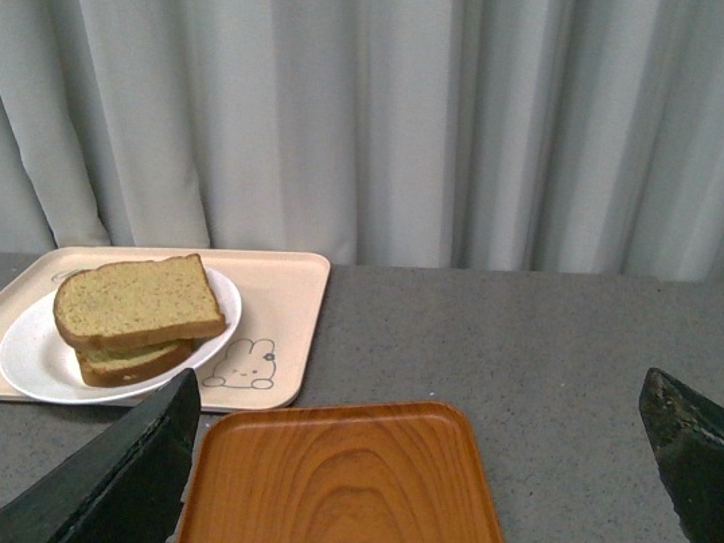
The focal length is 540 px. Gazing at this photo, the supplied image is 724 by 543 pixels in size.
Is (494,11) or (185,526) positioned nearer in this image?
(185,526)

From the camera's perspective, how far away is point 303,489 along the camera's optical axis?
40.6cm

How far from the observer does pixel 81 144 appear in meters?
0.643

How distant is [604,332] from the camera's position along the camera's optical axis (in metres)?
0.568

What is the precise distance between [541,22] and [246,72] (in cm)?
30.9

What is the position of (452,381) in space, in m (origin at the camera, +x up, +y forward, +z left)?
(-0.103, 0.504, -0.085)

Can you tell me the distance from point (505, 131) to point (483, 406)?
0.312m

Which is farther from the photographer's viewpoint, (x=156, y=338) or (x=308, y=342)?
(x=308, y=342)

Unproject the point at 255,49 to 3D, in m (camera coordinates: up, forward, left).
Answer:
(0.229, 0.548, 0.110)

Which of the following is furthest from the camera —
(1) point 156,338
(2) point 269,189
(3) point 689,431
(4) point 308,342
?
(2) point 269,189

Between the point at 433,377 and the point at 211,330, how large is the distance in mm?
212

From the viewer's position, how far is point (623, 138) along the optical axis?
0.591 metres

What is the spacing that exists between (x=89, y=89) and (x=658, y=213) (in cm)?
69.1

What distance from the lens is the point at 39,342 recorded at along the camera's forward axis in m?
0.546

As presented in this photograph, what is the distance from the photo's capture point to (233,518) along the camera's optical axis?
38.7 centimetres

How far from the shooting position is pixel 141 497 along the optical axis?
0.079 metres

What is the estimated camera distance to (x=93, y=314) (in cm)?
47.9

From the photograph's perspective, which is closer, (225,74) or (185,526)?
(185,526)

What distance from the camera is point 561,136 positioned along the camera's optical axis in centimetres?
62.7

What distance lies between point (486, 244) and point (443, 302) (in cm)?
11.6

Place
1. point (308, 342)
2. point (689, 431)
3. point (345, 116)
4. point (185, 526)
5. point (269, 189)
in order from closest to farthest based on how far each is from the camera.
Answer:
point (689, 431) → point (185, 526) → point (308, 342) → point (345, 116) → point (269, 189)

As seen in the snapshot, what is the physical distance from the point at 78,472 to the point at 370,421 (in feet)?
1.331

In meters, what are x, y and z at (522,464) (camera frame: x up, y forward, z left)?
(-0.152, 0.423, -0.127)
